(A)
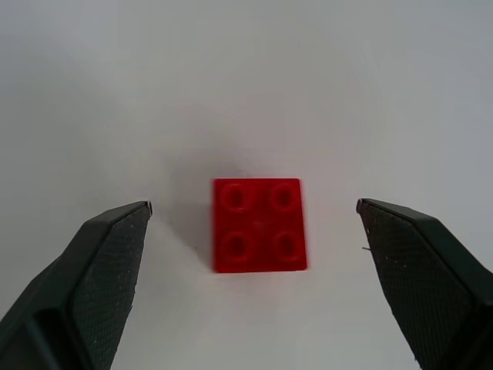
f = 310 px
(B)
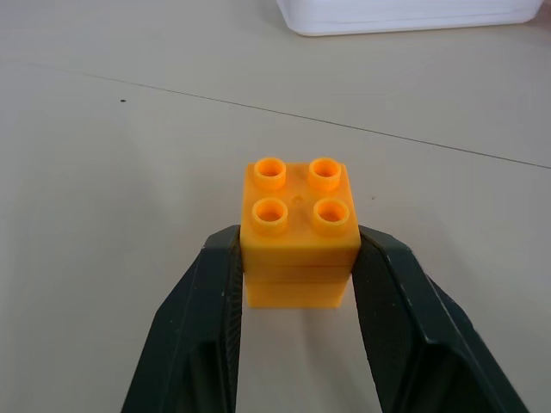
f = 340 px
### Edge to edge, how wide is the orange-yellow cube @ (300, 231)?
3.0 cm

